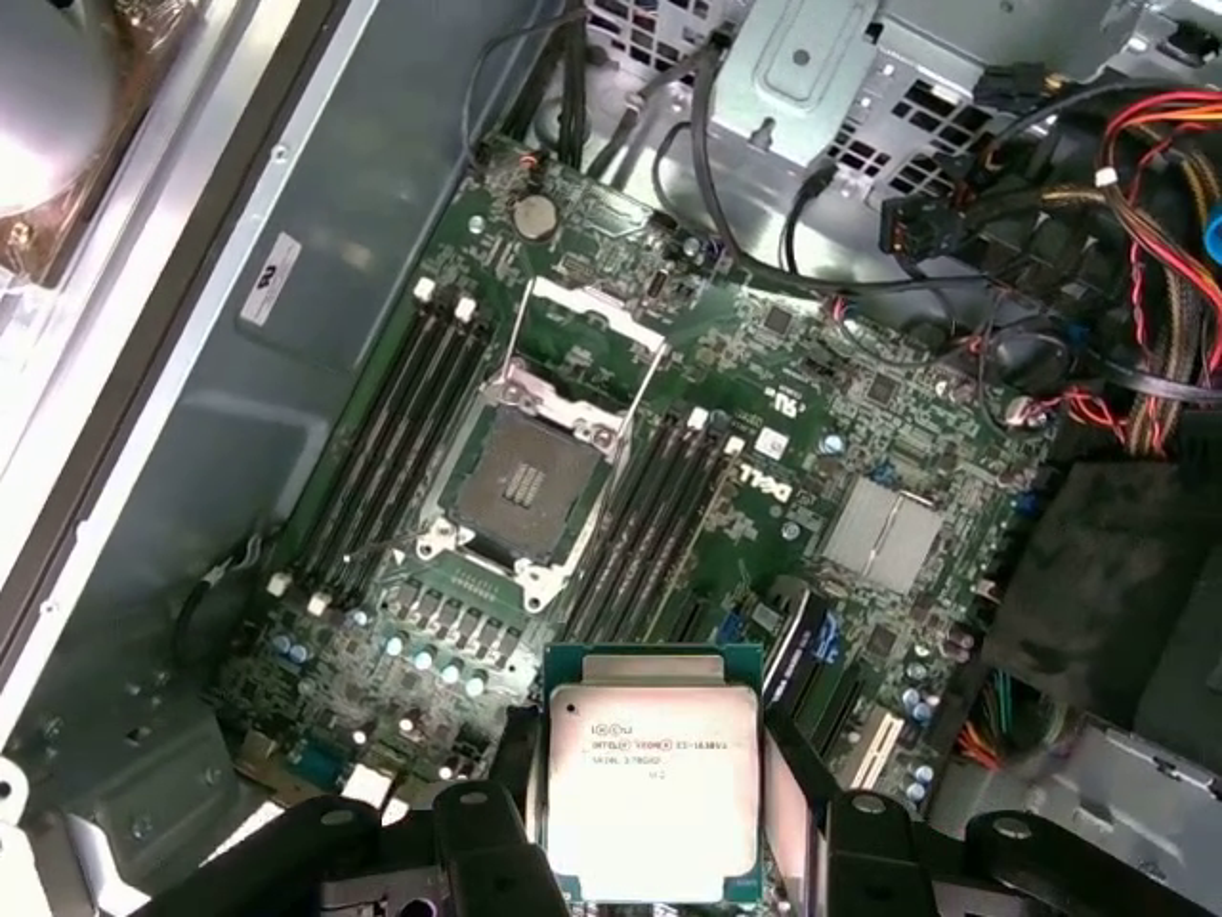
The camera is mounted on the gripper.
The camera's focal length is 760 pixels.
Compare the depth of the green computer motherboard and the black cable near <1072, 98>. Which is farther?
the green computer motherboard
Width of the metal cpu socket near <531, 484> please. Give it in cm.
5.5 cm
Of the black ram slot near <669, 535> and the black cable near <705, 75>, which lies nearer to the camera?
the black cable
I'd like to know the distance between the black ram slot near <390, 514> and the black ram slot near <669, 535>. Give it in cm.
12.8 cm
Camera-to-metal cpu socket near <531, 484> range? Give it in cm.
34.9 cm
